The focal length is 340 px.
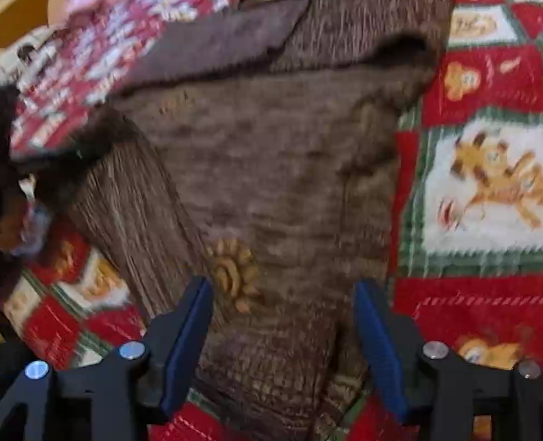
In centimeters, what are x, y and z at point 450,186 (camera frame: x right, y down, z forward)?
(8.4, -1.5, 14.2)

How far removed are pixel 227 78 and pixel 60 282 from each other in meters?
0.248

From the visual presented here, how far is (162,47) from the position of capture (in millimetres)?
424

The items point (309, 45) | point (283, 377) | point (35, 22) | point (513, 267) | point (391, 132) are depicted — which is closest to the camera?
point (513, 267)

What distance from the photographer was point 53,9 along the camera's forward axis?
1.156 meters

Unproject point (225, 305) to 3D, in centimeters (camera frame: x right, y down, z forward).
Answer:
(-2.5, 4.6, 17.7)

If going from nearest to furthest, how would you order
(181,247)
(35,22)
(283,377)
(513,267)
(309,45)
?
1. (513,267)
2. (283,377)
3. (181,247)
4. (309,45)
5. (35,22)

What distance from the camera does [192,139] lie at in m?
0.276

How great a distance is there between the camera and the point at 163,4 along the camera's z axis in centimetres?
67.5

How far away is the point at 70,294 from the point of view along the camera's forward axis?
237mm

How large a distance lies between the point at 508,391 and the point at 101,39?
1.007 m

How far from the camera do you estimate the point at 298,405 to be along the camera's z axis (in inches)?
4.76

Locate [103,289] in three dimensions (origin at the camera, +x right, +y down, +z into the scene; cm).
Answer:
(-14.1, 6.0, 25.6)

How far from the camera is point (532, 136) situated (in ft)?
0.418

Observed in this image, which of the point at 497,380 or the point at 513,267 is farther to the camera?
the point at 513,267

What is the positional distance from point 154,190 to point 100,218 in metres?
0.065

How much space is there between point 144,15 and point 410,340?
86.9 centimetres

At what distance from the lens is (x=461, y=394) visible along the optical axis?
0.205 feet

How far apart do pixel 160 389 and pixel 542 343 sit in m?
0.126

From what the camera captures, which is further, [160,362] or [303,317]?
[303,317]

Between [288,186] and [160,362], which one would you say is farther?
[288,186]

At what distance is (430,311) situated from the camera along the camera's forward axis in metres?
0.123

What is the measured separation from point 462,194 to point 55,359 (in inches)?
11.11
